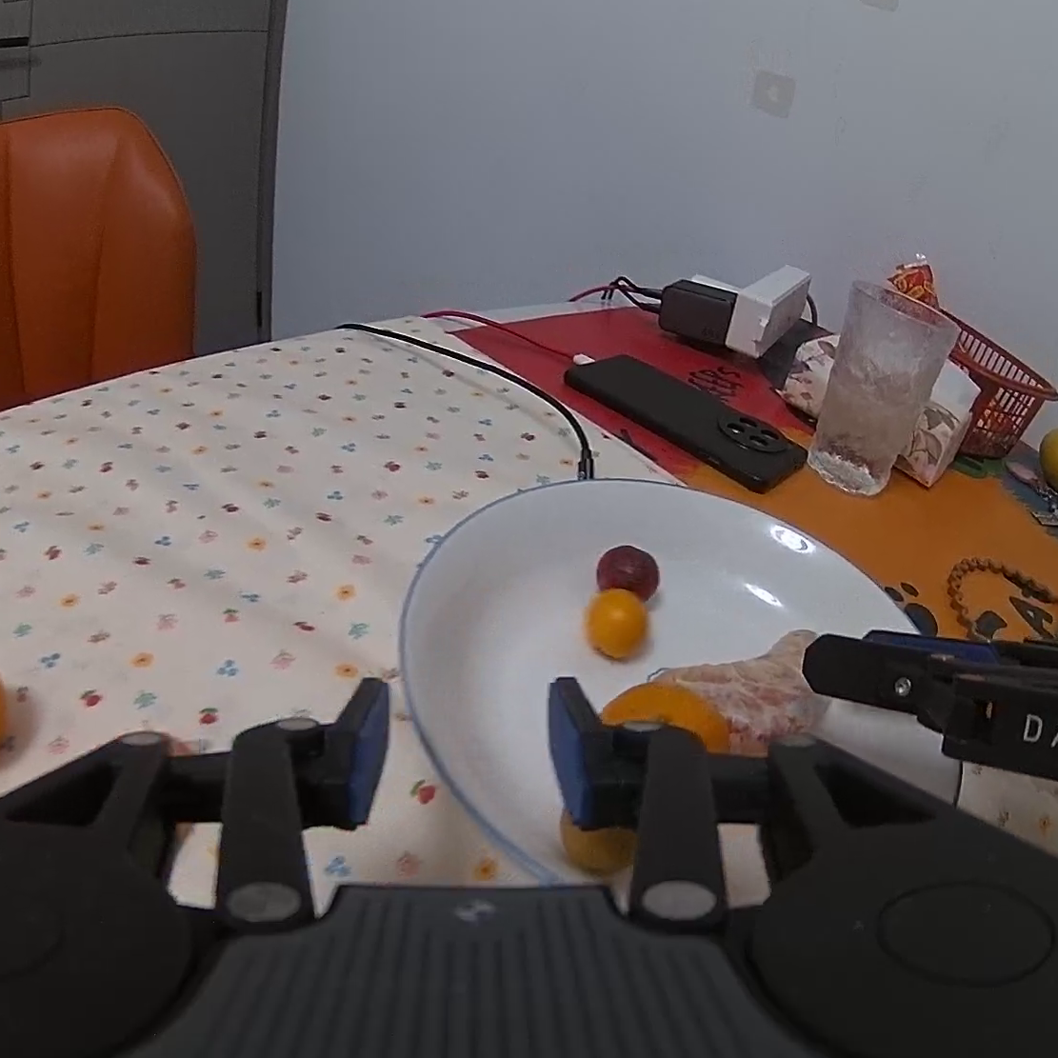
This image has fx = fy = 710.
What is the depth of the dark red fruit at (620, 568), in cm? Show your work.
Actual size ≈ 2.6 cm
Edges: (597, 563), (659, 578)
Apparent size = √((659 - 597)² + (578 - 563)²) = 64 px
Distance = focal length × actual size / apparent size = 710 × 2.6 / 64 = 28.8 cm
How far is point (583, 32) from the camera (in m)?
0.855
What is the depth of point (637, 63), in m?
0.813
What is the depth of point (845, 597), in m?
0.276
